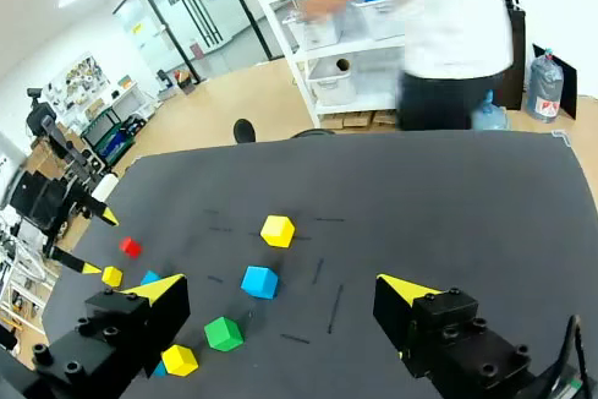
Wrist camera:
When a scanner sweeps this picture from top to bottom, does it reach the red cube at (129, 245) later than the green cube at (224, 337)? no
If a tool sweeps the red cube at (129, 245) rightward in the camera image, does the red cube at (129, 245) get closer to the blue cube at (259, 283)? yes
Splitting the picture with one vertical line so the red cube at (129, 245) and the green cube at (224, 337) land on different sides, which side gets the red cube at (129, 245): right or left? left
